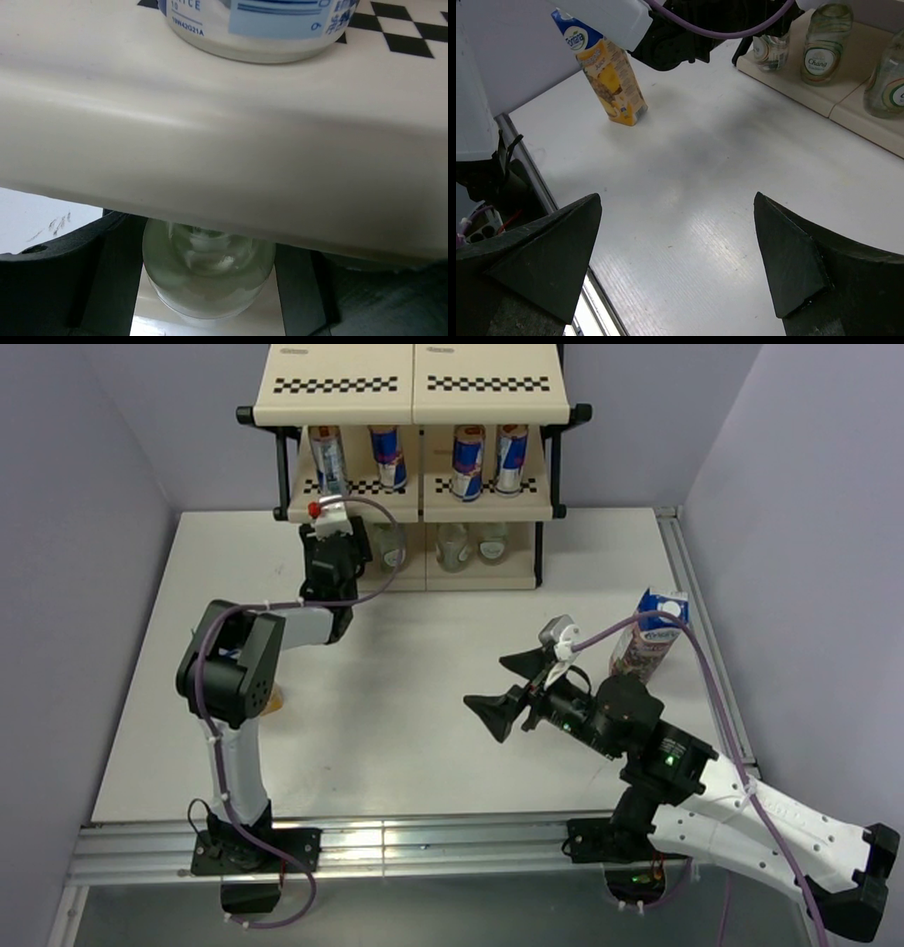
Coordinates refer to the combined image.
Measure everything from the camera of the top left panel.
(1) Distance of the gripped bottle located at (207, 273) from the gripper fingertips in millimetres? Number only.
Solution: 43
